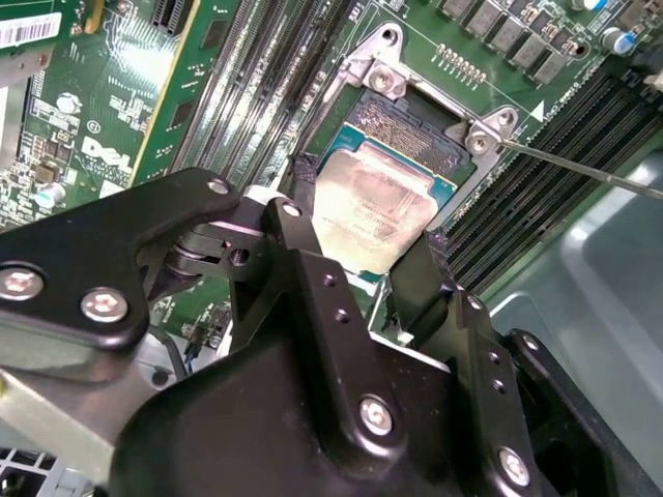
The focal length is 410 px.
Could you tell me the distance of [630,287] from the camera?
0.156m

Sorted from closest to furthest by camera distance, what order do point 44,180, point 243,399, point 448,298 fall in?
point 243,399
point 448,298
point 44,180

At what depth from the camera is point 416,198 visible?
14.0cm

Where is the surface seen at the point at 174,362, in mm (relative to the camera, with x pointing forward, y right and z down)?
(212, -80, 60)

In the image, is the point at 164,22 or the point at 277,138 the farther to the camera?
the point at 277,138

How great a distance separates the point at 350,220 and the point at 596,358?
0.355 ft

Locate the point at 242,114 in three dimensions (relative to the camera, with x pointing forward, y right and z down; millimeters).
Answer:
(157, -33, -51)

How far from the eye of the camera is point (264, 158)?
169 millimetres

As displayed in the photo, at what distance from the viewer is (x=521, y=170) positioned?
0.554 feet

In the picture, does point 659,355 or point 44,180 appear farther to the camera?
point 44,180

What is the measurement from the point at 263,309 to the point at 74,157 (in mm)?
131

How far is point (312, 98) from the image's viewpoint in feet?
0.508

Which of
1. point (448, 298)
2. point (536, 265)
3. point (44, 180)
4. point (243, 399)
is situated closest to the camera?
point (243, 399)

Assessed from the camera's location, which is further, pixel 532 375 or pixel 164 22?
pixel 164 22

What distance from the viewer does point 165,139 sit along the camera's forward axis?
144 millimetres

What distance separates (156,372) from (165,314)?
0.076 metres

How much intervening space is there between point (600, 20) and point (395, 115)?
7.5 centimetres

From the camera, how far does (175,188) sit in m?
0.095

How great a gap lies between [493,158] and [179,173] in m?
0.125

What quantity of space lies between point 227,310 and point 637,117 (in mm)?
204

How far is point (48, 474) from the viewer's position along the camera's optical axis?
0.210 metres

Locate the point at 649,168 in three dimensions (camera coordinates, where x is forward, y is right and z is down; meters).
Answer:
(0.170, 0.133, -0.033)

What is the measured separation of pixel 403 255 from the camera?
154 mm
